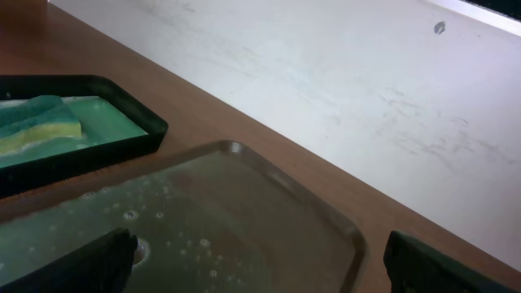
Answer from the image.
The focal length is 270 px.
find the forward offset of the green sponge from the fingertips along the gripper's axis
No need to be exact.
0.23 m.
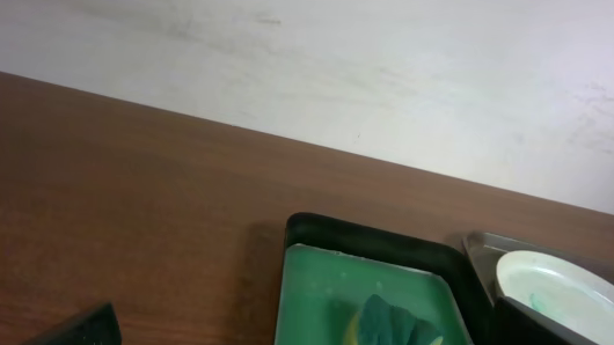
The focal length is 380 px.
find the forward offset of the green sponge from the fingertips along the gripper's axis
No need to be exact.
0.13 m.
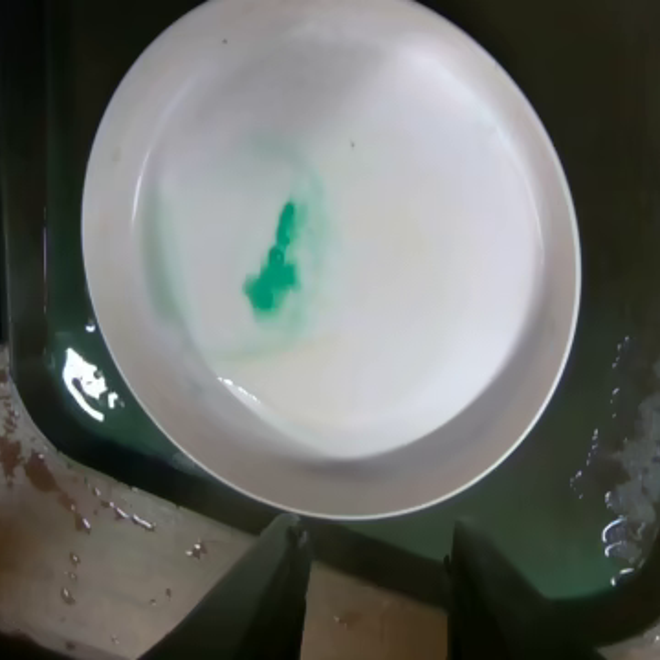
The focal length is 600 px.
find the forward offset of the plate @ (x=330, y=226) from the fingertips along the gripper's axis
No need to be exact.
0.15 m.
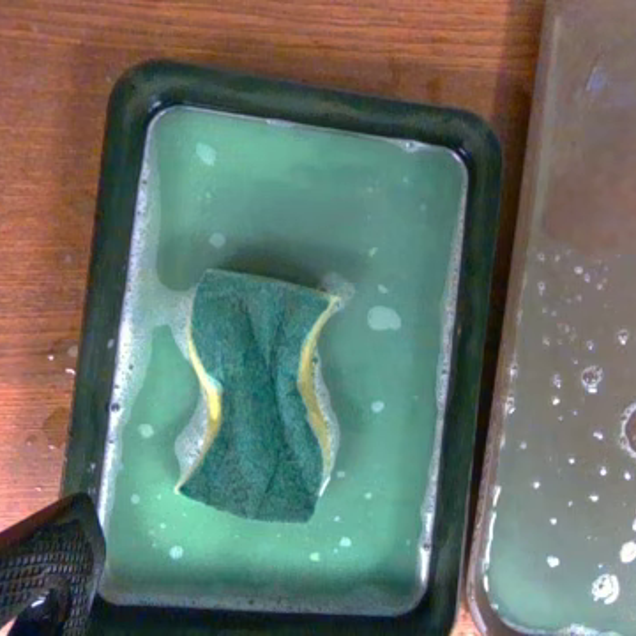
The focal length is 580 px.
find the forward offset of the green sponge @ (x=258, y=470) from the fingertips along the gripper's axis
No need to be exact.
0.14 m.
